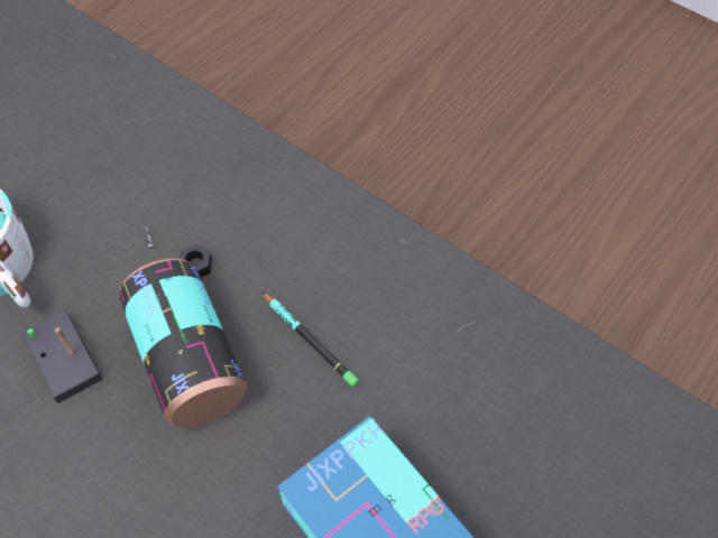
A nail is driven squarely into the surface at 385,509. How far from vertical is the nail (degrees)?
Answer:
0
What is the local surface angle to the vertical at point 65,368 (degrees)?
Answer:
90
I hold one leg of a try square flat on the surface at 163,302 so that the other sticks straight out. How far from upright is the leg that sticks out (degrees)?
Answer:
3
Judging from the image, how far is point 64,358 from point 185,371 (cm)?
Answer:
12.7
